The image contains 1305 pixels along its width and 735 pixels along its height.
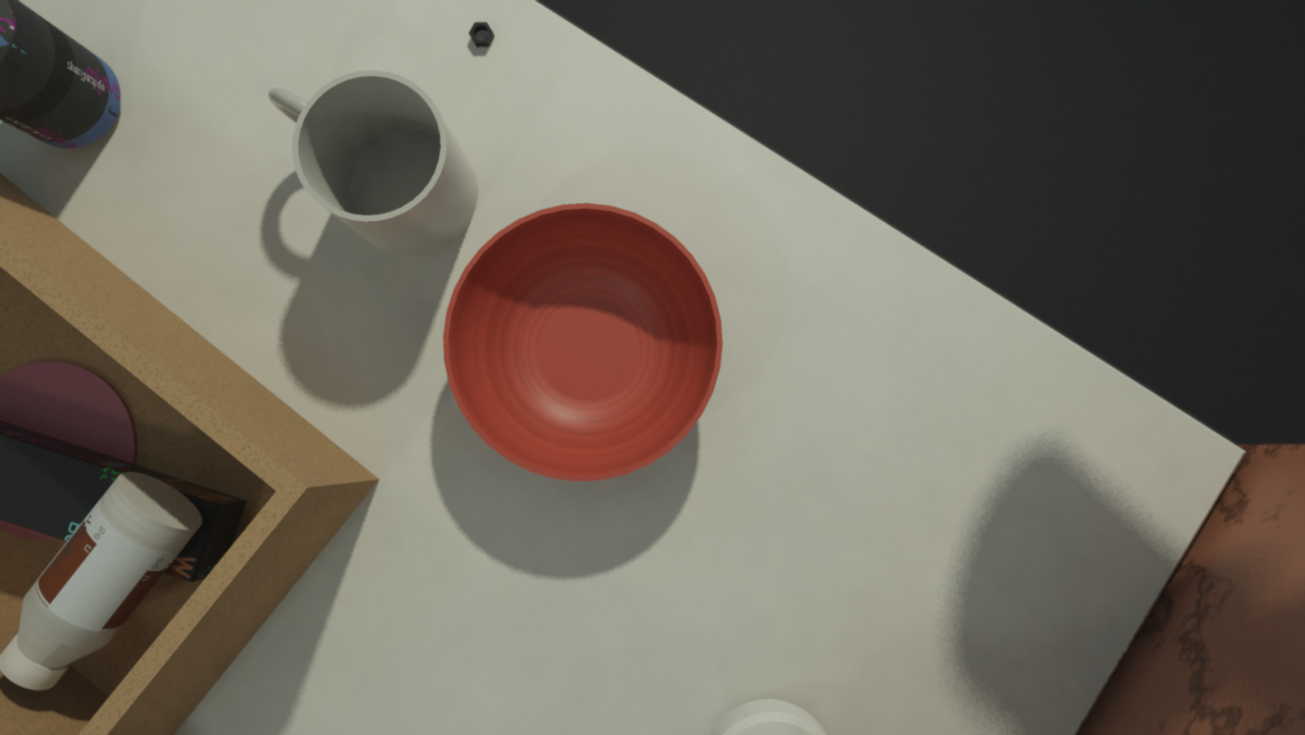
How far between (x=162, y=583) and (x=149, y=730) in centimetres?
8.9

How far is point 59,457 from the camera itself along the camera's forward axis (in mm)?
531

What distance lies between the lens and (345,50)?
59.5 centimetres

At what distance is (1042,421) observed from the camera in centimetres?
57.6

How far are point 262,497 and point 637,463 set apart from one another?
22.4 cm

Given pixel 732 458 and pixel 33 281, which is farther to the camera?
pixel 732 458

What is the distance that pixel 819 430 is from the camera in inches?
22.67

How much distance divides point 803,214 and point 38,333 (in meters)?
0.46

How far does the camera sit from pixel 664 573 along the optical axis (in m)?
0.57

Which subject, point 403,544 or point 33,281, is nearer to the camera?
point 33,281

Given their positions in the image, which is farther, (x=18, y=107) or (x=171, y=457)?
(x=171, y=457)

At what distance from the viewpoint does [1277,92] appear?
1.53 meters

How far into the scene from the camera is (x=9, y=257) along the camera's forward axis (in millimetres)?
463

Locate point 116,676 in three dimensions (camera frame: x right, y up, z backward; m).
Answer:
(-0.305, -0.176, -0.562)

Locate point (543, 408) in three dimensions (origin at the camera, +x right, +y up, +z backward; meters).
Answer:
(-0.063, -0.023, -0.570)

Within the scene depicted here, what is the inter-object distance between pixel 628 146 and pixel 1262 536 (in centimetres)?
41.2

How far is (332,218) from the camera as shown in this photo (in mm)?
586
